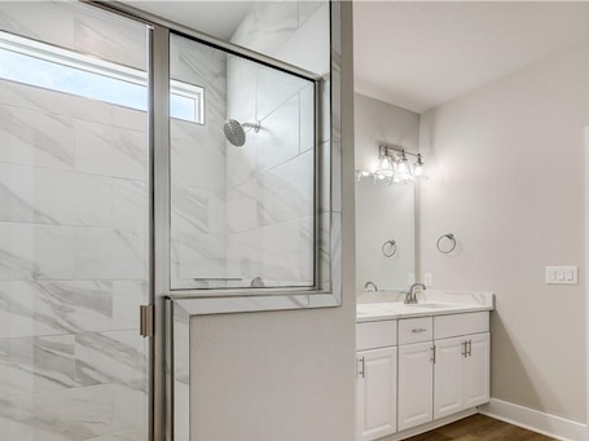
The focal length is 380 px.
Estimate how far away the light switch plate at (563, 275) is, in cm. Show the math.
Edges: (544, 275), (578, 275)
Actual size ≈ 22.1 cm
Size in the image = 578 − 544 = 34 px
Distance = focal length × actual size ÷ size in the image = 380 × 22.1 ÷ 34 = 247.0 cm
